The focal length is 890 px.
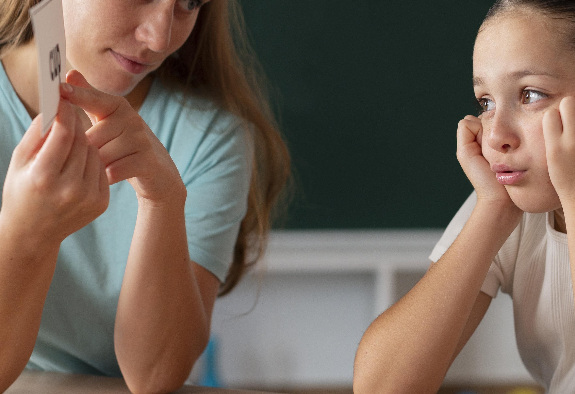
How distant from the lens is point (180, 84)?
1580mm

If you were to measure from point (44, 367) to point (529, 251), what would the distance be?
79 centimetres

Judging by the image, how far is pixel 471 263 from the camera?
1.11m

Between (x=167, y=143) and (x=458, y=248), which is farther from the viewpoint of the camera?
(x=167, y=143)

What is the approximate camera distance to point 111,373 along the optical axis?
4.92 ft

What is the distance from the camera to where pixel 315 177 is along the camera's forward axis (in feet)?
9.69

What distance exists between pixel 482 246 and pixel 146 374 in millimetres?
468

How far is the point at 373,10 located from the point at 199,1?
5.42 feet

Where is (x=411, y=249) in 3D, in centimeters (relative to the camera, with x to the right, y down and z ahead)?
(41, 17, 293)

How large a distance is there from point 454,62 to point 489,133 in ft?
6.16

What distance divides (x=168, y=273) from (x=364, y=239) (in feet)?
5.78

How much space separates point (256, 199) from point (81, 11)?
0.53 meters

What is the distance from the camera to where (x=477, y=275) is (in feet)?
3.62

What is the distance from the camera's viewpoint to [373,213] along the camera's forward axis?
2955 mm

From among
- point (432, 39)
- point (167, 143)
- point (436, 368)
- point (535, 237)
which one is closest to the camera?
point (436, 368)

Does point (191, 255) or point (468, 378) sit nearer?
point (191, 255)

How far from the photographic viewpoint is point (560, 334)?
1236 millimetres

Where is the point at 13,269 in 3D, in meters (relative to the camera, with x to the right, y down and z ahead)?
(-0.32, 0.08, 1.07)

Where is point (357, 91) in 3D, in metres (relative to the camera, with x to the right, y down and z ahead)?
(0.23, -0.35, 2.93)

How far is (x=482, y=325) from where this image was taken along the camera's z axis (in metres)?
2.93

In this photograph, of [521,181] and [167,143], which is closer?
[521,181]

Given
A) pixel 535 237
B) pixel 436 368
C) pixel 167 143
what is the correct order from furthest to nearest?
pixel 167 143, pixel 535 237, pixel 436 368

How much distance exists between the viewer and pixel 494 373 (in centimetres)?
296
